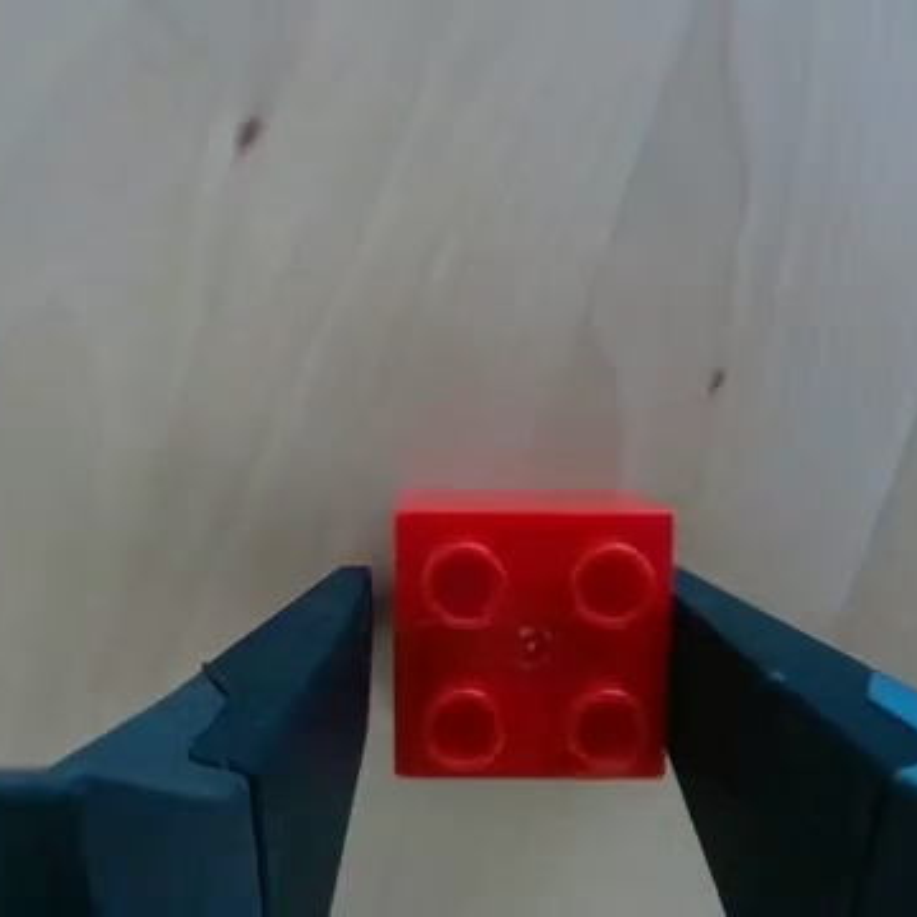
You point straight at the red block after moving 0.1 inches to the right and 0.4 inches up.
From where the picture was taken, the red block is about 3.8 inches away.
